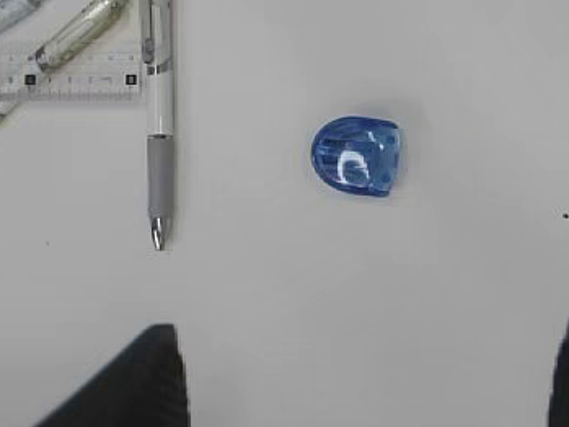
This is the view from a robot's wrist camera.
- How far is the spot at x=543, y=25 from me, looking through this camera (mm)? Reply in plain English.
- In camera coordinates, the spot at x=543, y=25 has a depth of 372 millimetres.
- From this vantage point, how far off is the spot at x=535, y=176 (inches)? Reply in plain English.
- Along the camera's viewing axis, the spot at x=535, y=176 is 14.6 inches out.
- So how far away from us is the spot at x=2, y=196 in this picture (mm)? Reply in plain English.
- Relative to the camera, the spot at x=2, y=196 sits at a depth of 420 millimetres.
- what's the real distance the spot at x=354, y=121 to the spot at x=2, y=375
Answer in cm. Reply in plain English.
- Taking depth into account, the spot at x=354, y=121 and the spot at x=2, y=375 are 21.5 centimetres apart.
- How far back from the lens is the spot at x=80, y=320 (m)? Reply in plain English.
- In camera coordinates, the spot at x=80, y=320 has a depth of 0.412 metres.
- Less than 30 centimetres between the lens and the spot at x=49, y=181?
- no
